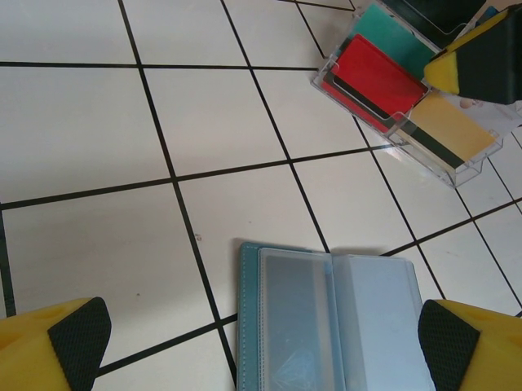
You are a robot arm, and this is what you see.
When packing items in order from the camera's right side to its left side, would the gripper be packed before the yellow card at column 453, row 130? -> no
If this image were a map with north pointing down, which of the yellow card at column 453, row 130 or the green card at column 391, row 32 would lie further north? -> the yellow card
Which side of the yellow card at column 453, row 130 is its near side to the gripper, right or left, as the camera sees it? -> left
